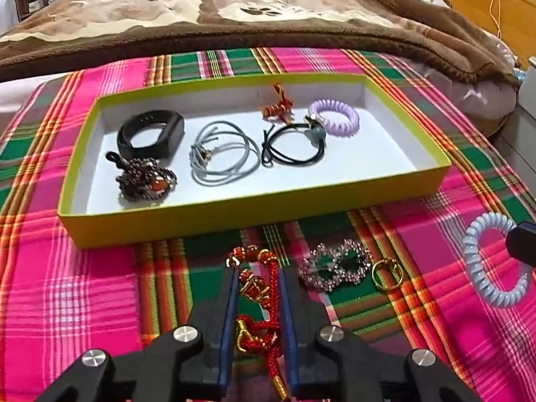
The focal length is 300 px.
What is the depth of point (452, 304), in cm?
15.9
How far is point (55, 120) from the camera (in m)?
0.28
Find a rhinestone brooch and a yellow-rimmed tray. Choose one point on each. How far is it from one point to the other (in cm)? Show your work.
Rhinestone brooch: pixel (335, 267), depth ≈ 17.0 cm
Yellow-rimmed tray: pixel (252, 220), depth ≈ 19.0 cm
Gap across the image ≈ 5.6 cm
Depth gap = 19.0 − 17.0 = 2.0 cm
Distance = √(gap across the image² + depth gap²) = √(5.6² + 2.0²) = 5.9 cm
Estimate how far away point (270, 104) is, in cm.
29.4
